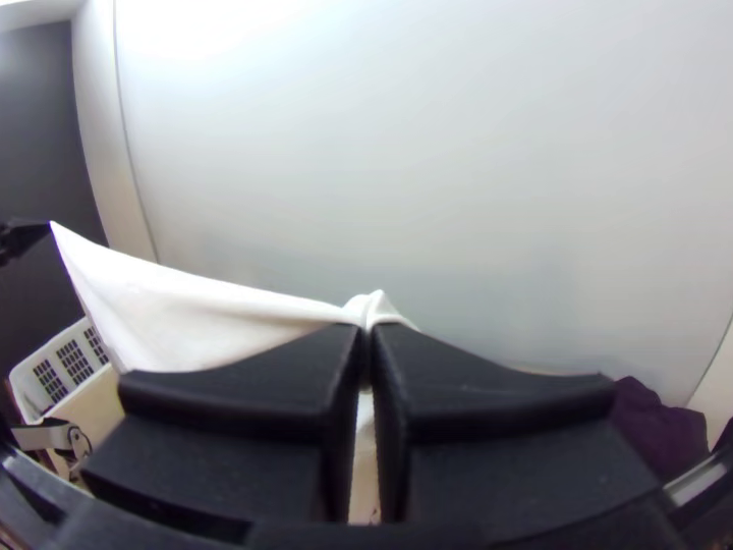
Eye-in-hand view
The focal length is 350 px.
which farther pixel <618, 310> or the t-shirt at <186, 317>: Pixel <618, 310>
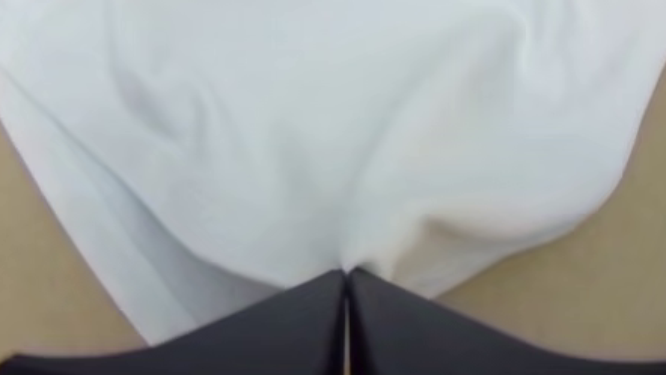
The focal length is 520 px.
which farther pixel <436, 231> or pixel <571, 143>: Pixel <571, 143>
